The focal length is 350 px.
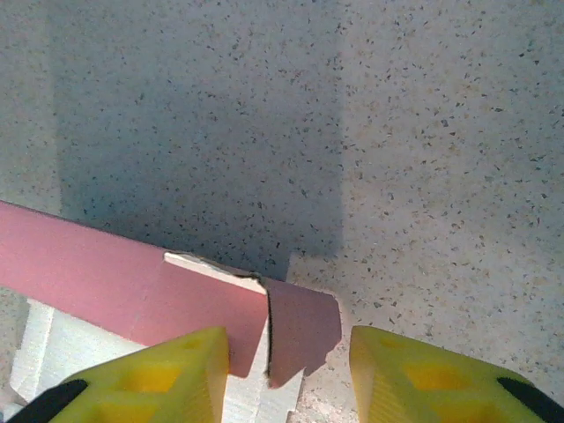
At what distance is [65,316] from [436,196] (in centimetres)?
29.1

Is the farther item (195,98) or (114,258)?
(195,98)

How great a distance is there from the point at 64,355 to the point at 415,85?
12.84 inches

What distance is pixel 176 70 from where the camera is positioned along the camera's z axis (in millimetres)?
264

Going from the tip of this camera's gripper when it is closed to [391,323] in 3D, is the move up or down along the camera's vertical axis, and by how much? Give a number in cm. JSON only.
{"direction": "down", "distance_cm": 2.9}

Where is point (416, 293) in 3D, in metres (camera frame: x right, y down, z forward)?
(0.077, 0.045, 0.198)

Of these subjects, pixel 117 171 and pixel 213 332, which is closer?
pixel 213 332

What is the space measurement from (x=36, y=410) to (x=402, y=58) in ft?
0.756

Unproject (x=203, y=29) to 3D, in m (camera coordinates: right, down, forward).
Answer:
(-0.061, -0.140, 0.259)

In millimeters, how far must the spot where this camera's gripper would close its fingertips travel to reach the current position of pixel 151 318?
38

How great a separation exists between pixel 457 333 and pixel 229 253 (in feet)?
0.483

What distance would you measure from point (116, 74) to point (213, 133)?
110 mm

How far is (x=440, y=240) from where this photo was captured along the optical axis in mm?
196

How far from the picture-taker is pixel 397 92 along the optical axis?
0.689 ft

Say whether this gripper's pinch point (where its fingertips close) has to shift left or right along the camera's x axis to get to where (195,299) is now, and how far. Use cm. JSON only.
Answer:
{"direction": "left", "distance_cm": 2.5}

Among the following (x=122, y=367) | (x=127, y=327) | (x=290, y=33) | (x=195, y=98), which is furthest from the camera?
(x=195, y=98)

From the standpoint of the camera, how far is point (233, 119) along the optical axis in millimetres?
245

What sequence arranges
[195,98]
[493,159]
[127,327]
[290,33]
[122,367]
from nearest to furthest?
[122,367]
[127,327]
[493,159]
[290,33]
[195,98]

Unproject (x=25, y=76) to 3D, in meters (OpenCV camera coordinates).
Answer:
(-0.240, -0.130, 0.318)

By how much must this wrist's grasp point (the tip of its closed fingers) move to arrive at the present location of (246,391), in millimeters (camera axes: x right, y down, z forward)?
(-26, 81, 131)

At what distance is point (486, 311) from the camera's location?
186 millimetres

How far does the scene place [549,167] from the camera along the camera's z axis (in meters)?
0.182

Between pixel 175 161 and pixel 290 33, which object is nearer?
pixel 290 33

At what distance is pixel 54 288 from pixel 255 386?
157 mm

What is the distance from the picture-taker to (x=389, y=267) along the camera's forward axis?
0.204 meters

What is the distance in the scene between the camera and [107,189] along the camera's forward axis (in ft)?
0.908

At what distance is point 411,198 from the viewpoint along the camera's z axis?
203mm
